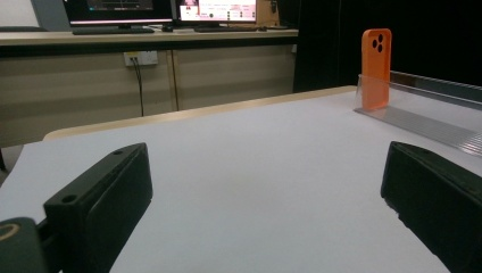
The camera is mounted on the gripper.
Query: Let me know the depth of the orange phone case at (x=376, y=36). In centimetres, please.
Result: The depth is 45.8 centimetres.
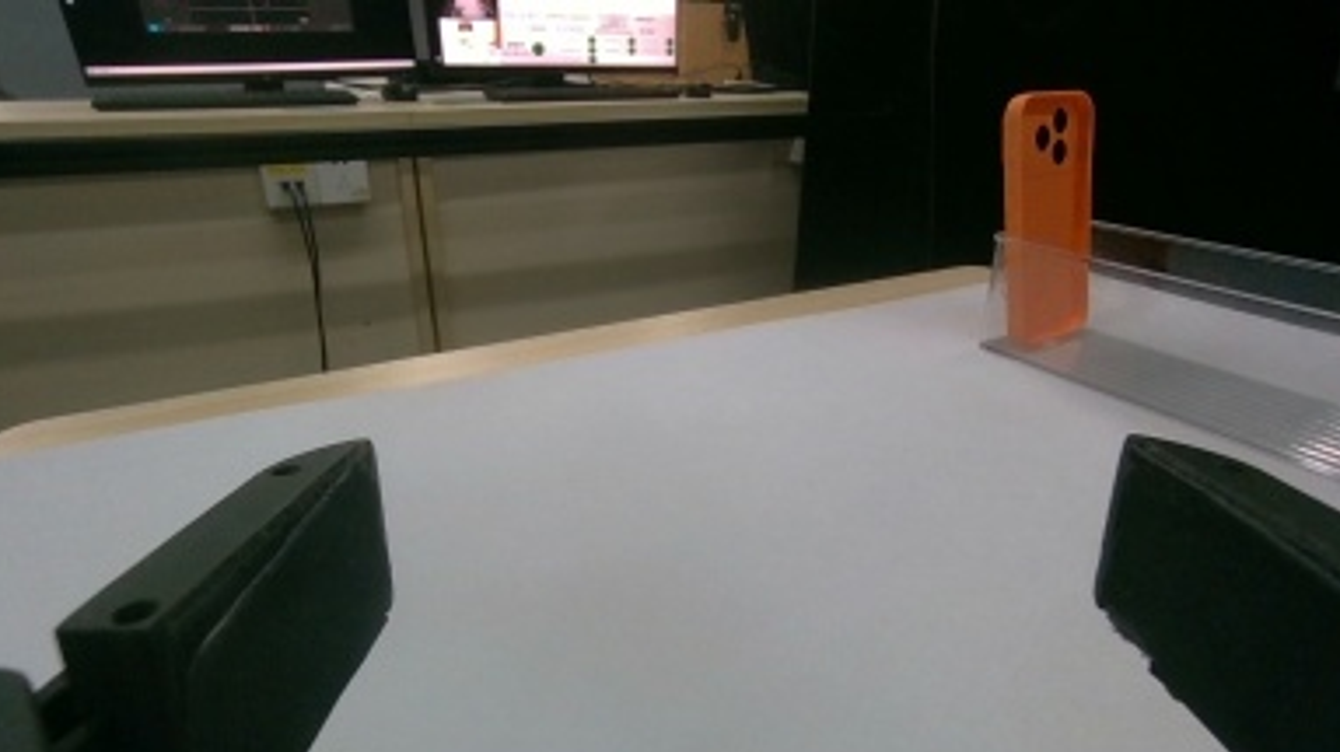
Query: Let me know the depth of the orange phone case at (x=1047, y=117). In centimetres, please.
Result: The depth is 45.5 centimetres.
